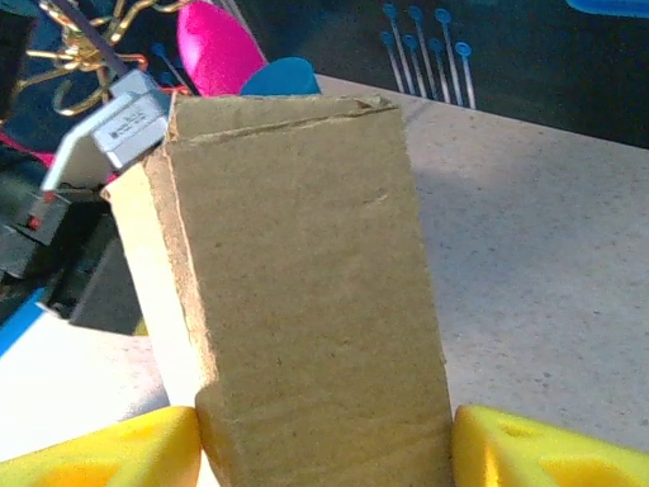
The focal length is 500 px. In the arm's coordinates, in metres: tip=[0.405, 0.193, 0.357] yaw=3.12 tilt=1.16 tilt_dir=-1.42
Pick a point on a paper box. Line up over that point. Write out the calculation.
Paper box: at (303, 343)
Where the gripper would land: (324, 431)
Offset right in the picture ≈ 0.004 m
Offset up in the picture ≈ 0.008 m
Picture right, in the arm's axes = (cos(yaw), sin(yaw)) = (cos(3.12), sin(3.12)) = (-1.000, 0.022)
Picture up, in the arm's axes = (-sin(yaw), cos(yaw)) = (-0.022, -1.000)
Move = offset right × picture right + offset up × picture up = 0.004 × (-1.000, 0.022) + 0.008 × (-0.022, -1.000) = (-0.004, -0.008) m
Target = tip + move = (0.405, 0.193) + (-0.004, -0.008) = (0.401, 0.185) m
Length of the move = √((-0.004)² + (-0.008)²) = 0.009 m
Lined up to begin with (within 0.02 m)? 0.009 < 0.02, so yes
